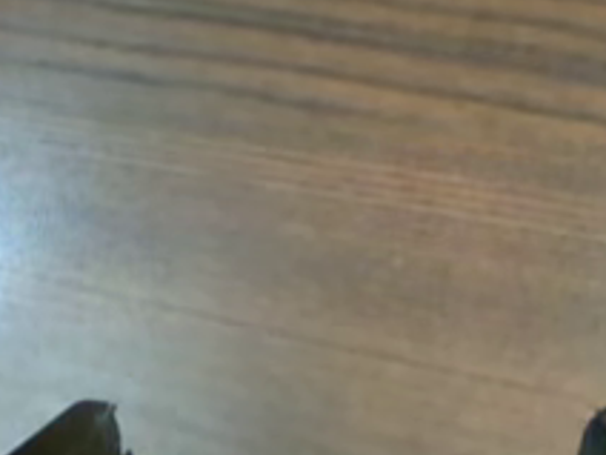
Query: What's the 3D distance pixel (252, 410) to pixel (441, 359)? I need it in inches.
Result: 2.5 in.
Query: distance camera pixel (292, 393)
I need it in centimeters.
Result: 27.6 cm.
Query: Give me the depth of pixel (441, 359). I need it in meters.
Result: 0.252 m.
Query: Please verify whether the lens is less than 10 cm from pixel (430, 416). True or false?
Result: False.
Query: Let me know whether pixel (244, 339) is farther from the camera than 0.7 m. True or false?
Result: False.
